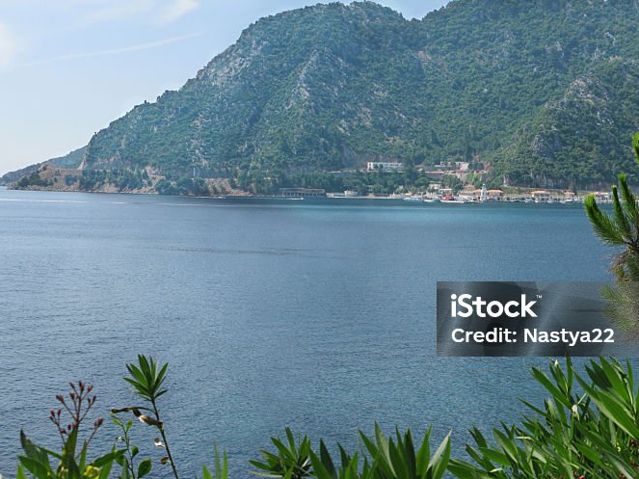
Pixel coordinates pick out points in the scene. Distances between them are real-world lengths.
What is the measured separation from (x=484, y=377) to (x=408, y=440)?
1721cm

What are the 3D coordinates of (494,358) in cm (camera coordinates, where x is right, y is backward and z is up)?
(445, -1869, -301)

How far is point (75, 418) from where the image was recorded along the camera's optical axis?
1.24 m

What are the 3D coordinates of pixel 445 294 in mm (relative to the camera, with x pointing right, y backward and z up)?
(782, -4566, -340)

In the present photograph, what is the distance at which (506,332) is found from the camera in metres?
4.31

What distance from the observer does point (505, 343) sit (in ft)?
14.0

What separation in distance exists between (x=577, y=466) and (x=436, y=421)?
13.7 meters

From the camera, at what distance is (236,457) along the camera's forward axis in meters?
13.0

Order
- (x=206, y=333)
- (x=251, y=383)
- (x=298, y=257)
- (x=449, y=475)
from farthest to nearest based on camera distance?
(x=298, y=257)
(x=206, y=333)
(x=251, y=383)
(x=449, y=475)

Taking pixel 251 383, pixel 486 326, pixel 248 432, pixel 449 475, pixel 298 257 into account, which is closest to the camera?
pixel 486 326

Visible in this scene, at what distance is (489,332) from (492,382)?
44.3 ft

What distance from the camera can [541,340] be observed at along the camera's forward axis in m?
4.53

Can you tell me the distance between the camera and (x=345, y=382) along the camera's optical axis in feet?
55.4

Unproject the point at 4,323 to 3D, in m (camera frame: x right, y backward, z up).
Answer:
(-9.62, -22.94, -2.56)

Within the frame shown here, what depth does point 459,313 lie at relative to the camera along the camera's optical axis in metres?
4.07

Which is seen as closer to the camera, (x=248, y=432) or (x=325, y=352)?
(x=248, y=432)

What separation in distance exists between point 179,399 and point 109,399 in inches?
61.3

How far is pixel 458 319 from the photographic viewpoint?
162 inches

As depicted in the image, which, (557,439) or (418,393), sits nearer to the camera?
(557,439)

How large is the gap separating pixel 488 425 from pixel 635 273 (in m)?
8.40

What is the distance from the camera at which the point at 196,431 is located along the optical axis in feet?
46.7

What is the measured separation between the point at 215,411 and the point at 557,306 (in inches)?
459

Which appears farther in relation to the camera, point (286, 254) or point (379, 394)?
point (286, 254)
